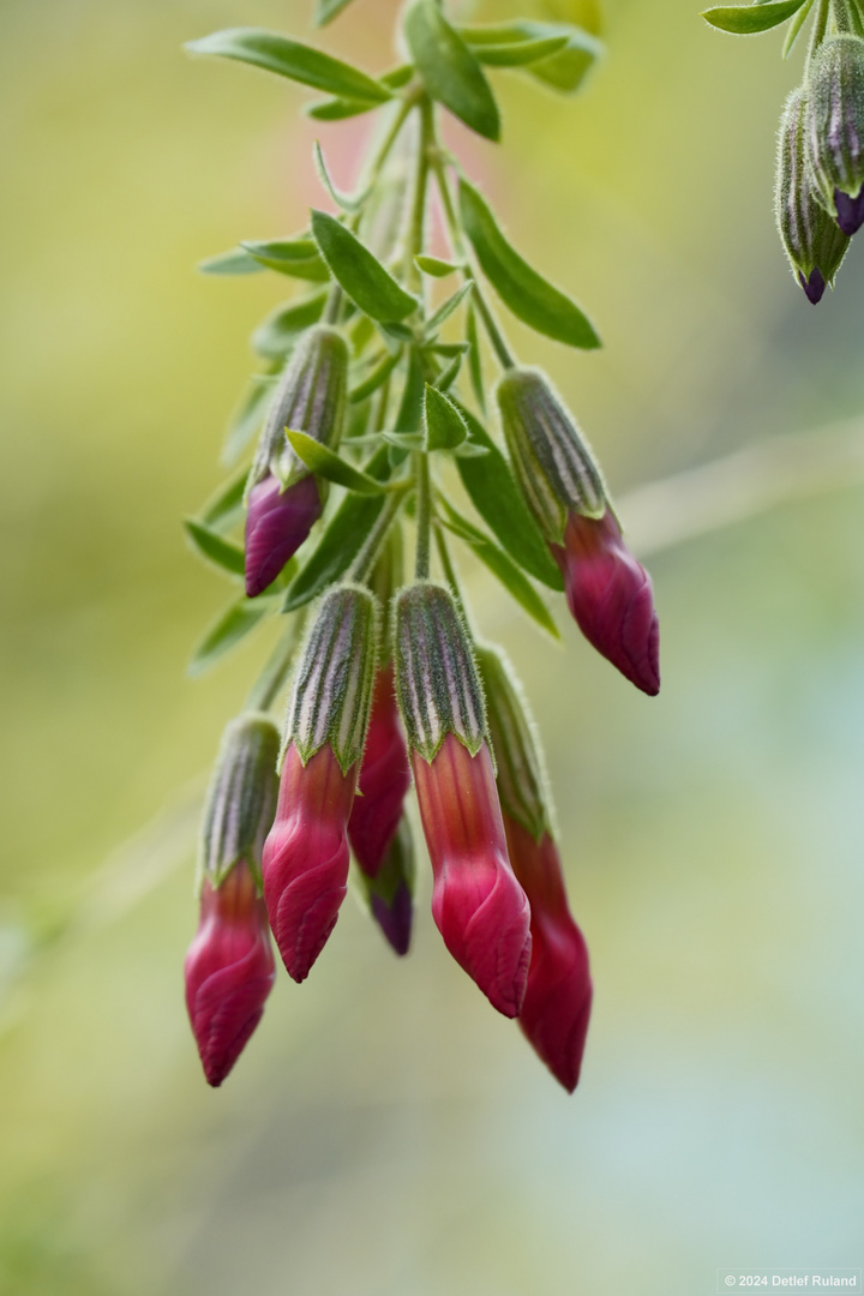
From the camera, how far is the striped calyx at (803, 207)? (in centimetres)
Somewhere near 15.1 cm.
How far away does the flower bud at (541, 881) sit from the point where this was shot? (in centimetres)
17.6 cm, roughly.
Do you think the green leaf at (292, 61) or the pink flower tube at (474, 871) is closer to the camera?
The nearer one is the pink flower tube.
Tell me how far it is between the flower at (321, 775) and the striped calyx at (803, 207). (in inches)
2.5 in
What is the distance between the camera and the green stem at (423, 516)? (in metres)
Approximately 0.166 m.
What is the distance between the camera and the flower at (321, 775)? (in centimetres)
16.1 cm.
